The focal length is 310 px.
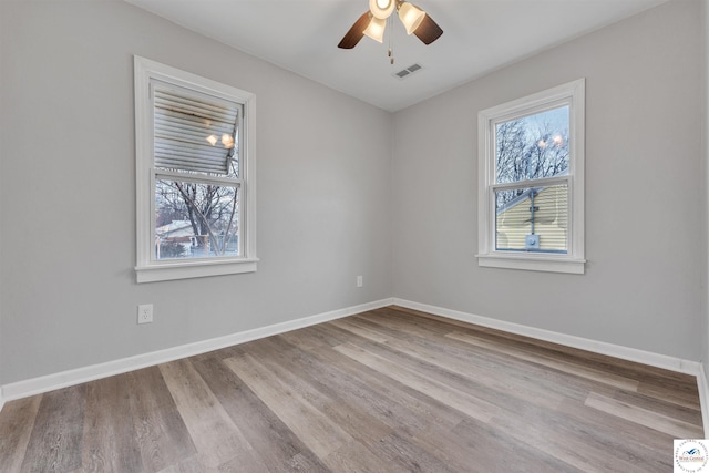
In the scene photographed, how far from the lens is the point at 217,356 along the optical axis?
2.51 m

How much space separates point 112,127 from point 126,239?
80 centimetres

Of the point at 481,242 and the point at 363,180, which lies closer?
the point at 481,242

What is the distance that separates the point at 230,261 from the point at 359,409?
167 centimetres

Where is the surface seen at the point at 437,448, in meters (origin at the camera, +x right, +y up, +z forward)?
(0.39, -0.99, 1.44)

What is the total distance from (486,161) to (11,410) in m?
4.08

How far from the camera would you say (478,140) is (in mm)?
3285

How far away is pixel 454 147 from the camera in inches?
138

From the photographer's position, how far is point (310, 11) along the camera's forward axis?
91.2 inches

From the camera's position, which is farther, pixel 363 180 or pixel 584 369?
pixel 363 180

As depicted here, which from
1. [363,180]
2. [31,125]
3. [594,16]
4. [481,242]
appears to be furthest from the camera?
[363,180]

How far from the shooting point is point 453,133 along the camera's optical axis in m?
3.51

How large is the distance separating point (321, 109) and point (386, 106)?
103 cm

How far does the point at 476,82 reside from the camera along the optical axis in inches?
130

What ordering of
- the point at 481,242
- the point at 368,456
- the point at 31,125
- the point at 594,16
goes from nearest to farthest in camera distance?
the point at 368,456 < the point at 31,125 < the point at 594,16 < the point at 481,242

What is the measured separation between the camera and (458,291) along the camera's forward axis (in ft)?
11.5

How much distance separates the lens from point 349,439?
59.5 inches

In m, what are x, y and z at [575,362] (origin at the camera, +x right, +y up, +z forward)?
(1.68, -0.96, 2.34)

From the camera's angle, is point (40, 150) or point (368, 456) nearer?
point (368, 456)

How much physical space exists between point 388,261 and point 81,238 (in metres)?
3.15

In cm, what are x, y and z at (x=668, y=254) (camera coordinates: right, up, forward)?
(227, -13, 222)

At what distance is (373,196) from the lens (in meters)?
4.02

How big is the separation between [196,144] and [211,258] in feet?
3.25
